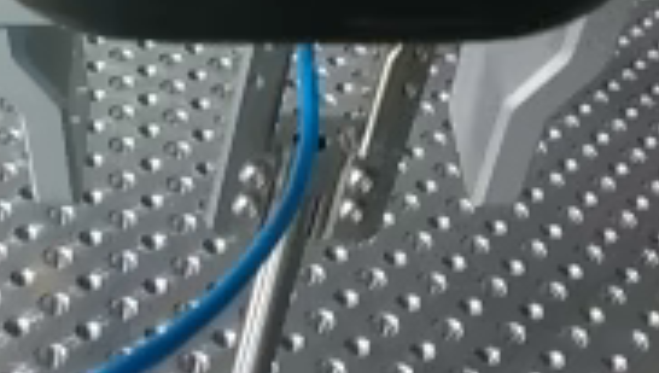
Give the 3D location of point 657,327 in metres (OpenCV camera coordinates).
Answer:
(0.103, 0.044, 0.369)

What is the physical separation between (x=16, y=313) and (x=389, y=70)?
0.171 metres

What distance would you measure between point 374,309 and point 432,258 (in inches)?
1.40

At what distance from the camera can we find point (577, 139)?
0.449m

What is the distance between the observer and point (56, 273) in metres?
0.326

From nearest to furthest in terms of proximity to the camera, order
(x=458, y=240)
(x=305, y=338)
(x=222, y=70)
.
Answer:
1. (x=305, y=338)
2. (x=458, y=240)
3. (x=222, y=70)

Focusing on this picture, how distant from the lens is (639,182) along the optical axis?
0.433 m

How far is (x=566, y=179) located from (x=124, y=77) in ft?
0.559

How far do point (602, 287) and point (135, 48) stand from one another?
0.642 ft

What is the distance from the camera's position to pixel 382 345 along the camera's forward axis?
0.333 m

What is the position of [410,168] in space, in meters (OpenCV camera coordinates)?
(0.029, -0.007, 0.409)

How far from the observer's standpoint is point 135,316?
12.60 inches

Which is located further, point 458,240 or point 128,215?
point 458,240

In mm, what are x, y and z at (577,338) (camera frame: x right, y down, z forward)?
(76, 47, 360)

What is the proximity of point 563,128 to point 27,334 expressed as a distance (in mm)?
239

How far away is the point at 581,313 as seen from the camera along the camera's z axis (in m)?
0.369

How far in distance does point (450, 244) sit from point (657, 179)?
0.103 meters

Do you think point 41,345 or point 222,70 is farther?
point 222,70

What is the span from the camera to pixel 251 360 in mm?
220

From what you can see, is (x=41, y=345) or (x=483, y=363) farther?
(x=483, y=363)

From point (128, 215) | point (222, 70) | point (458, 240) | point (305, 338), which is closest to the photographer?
point (305, 338)

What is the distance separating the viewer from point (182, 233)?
360mm

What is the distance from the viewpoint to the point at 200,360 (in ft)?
1.031
